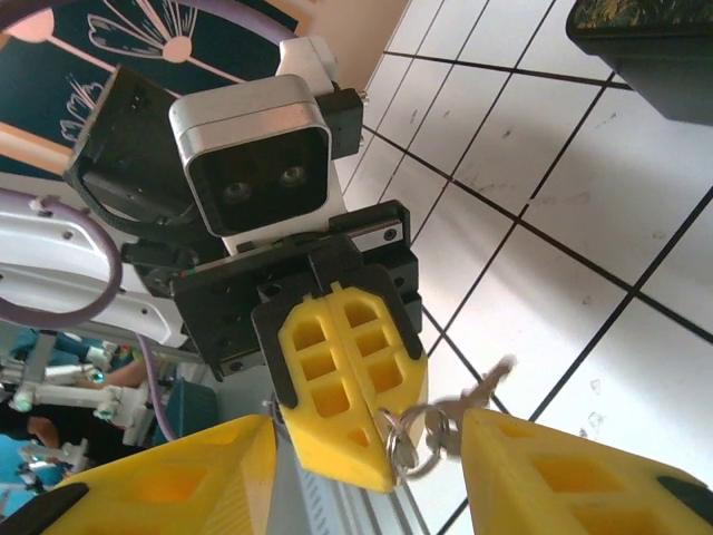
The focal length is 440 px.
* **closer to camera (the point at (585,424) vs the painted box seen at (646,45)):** The painted box seen at (646,45).
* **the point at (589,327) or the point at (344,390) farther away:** The point at (589,327).
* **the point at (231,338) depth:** 178 mm.
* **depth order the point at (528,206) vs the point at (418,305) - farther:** The point at (528,206).
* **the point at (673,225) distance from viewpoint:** 217 mm.
